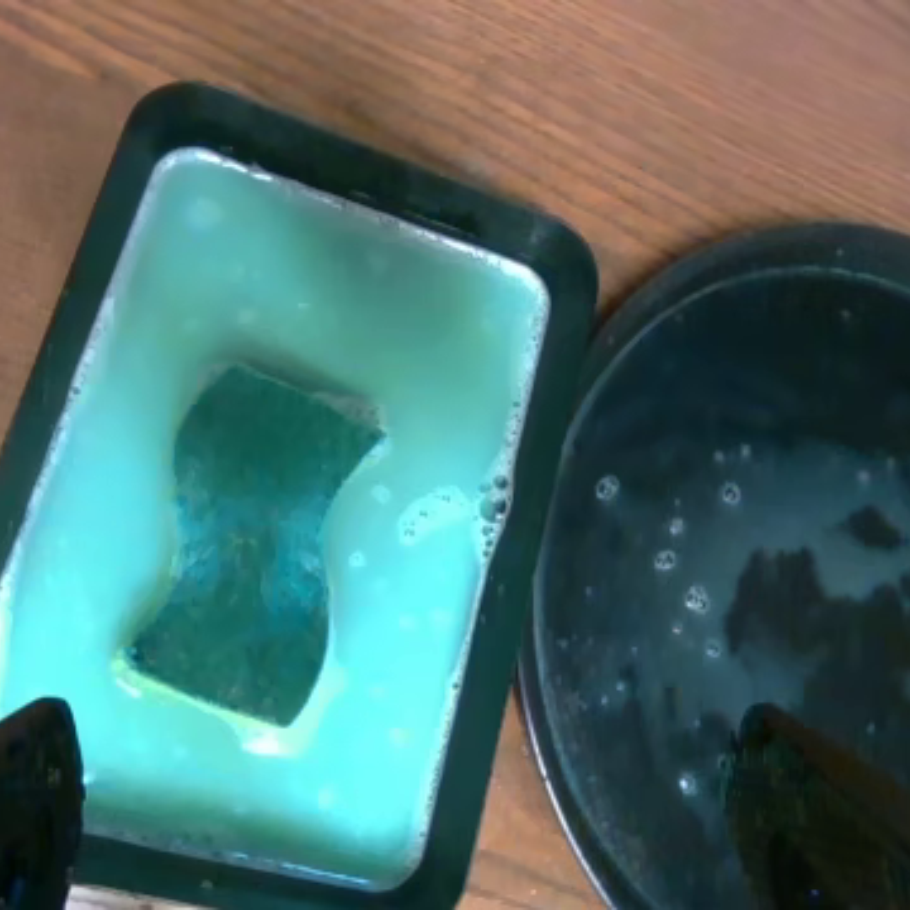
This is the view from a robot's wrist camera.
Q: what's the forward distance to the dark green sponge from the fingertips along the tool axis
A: 7.5 inches
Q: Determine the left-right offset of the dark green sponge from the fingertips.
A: left: 2.2 inches
